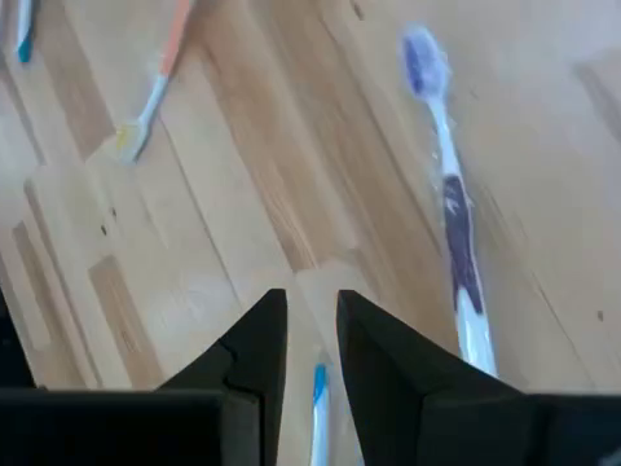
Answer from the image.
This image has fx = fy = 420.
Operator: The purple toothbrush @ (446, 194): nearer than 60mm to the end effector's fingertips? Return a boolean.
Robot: False
